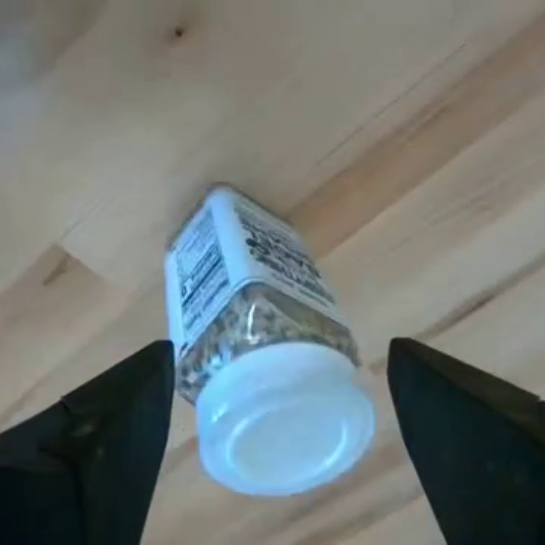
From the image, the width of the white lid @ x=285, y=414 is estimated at 0.043 m.
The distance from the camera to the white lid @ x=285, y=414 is 0.114 m.
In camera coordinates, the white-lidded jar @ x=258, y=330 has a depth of 0.124 m.
